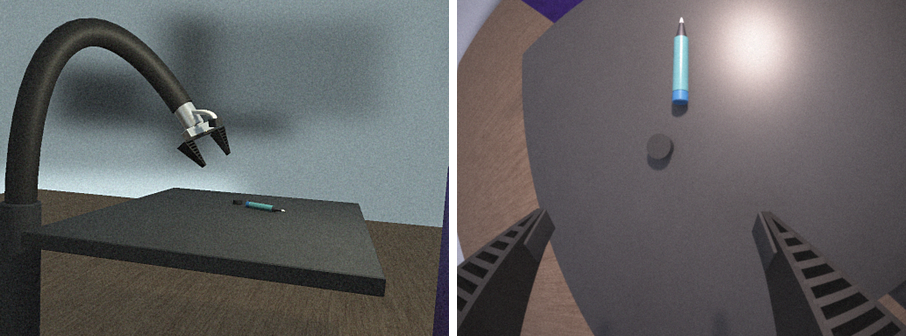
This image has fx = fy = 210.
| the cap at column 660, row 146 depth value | 9 in |
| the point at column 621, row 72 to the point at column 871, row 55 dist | 13 in |
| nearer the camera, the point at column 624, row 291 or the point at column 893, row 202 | the point at column 893, row 202 |
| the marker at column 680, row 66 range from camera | 8 in |
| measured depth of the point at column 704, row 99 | 9 in |
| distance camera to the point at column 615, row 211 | 10 in |
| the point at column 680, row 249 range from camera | 9 in |
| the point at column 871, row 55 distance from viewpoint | 7 in |
